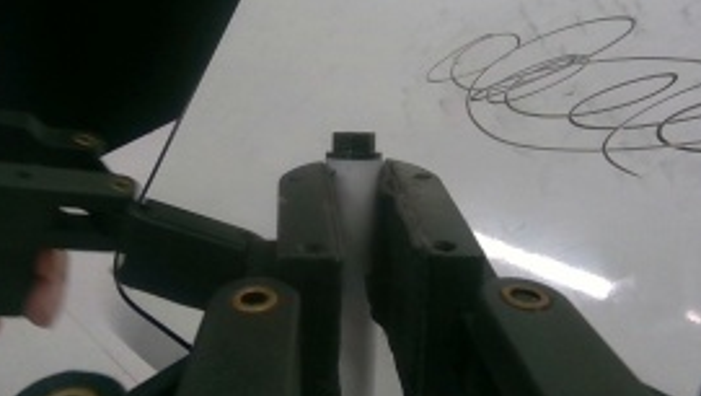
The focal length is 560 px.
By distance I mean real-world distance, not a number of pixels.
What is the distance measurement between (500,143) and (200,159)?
0.535ft

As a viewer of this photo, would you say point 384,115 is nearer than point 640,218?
No

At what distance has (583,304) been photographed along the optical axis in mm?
193

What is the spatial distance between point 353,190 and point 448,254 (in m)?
0.026

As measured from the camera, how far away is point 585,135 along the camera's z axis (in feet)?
0.690

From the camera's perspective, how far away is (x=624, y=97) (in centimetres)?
20.8

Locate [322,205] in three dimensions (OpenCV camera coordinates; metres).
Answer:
(-0.005, 0.001, 0.088)

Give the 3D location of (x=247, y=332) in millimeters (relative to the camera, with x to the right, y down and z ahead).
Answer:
(-12, 15, 64)

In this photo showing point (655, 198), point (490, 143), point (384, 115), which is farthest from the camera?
point (384, 115)

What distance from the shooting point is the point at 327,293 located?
77 mm

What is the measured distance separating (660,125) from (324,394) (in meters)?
0.171

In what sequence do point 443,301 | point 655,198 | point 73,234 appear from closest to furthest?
1. point 443,301
2. point 73,234
3. point 655,198

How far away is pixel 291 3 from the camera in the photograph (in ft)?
1.023

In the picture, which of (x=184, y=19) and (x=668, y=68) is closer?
(x=668, y=68)

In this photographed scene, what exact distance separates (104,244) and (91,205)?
0.013 metres

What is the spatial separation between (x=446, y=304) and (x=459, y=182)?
15.6cm

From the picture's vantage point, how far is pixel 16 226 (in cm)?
13.6

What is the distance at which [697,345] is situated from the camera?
0.175 m

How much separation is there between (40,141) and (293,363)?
0.131 meters

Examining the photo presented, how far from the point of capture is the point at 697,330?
0.579 feet

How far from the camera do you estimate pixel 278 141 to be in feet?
0.928

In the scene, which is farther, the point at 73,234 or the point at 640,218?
the point at 640,218

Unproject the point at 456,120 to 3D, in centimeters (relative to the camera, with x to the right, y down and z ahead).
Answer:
(4.4, -3.2, 23.8)
